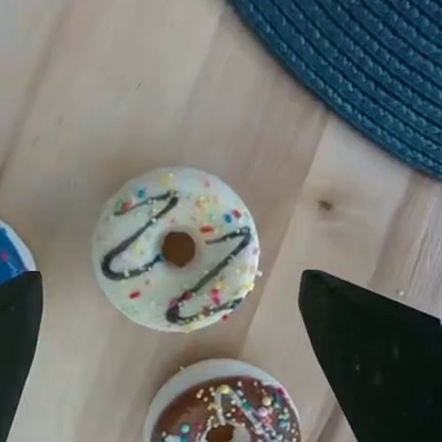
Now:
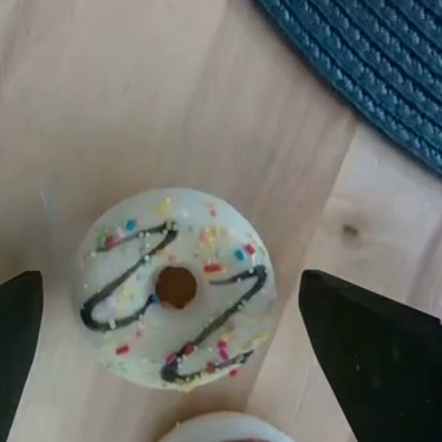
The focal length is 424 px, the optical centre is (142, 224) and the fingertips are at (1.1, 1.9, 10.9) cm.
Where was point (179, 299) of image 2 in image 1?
[181, 259]
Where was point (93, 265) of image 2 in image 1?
[112, 225]
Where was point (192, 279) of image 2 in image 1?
[191, 241]
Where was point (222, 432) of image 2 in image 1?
[219, 369]
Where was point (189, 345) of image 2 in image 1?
[189, 292]
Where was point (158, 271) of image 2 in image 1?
[164, 234]
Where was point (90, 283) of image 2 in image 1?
[108, 240]
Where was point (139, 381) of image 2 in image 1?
[150, 325]
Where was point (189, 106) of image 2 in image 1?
[190, 101]
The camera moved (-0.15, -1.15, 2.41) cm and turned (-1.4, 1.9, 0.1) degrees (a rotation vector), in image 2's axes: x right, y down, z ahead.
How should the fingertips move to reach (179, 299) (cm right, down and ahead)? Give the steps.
Match in image 1: (181, 259)
Lens distortion: small
Without the rotation = (181, 259) rotated by (1.4, -1.9, -0.1) degrees = (167, 248)
Disparity in y = 248 − 299 = -51 px
Pixels from centre = 248 − 224 = 24 px
Depth = (focal length × move down − pixels from centre × move ahead) ÷ disparity = (424 × (-1.15) − 24 × 2.41) ÷ (-51) = (-487.6 − 57.84) ÷ (-51) = -545.44 ÷ (-51) = 10.7 cm
Right of the camera = (x − centre x) × depth ÷ focal length = (179 − 142) × 10.7 ÷ 424 = 0.9 cm
Down from the camera = (y − centre y) × depth ÷ focal length = (299 − 224) × 10.7 ÷ 424 = 1.9 cm
Offset = (right, down, depth) − fingertips = (0.9, 1.9, 10.7) − (1.1, 1.9, 10.9) = (-0.2, 0.0, -0.2) cm
Would the fingertips close on that exact spot? yes
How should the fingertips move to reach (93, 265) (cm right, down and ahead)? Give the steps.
Match in image 1: (112, 225)
Lens distortion: small
Without the rotation = (112, 225) rotated by (1.4, -1.9, -0.1) degrees = (98, 215)
Disparity in y = 215 − 265 = -50 px
Pixels from centre = 215 − 224 = -9 px
Depth = (focal length × move down − pixels from centre × move ahead) ÷ disparity = (424 × (-1.15) − (-9) × 2.41) ÷ (-50) = (-487.6 − (-21.69)) ÷ (-50) = -465.91 ÷ (-50) = 9.3 cm
Right of the camera = (x − centre x) × depth ÷ focal length = (93 − 142) × 9.3 ÷ 424 = -1.1 cm
Down from the camera = (y − centre y) × depth ÷ focal length = (265 − 224) × 9.3 ÷ 424 = 0.9 cm
Offset = (right, down, depth) − fingertips = (-1.1, 0.9, 9.3) − (1.1, 1.9, 10.9) = (-2.2, -1.0, -1.6) cm
Would the fingertips close on that exact spot? maybe
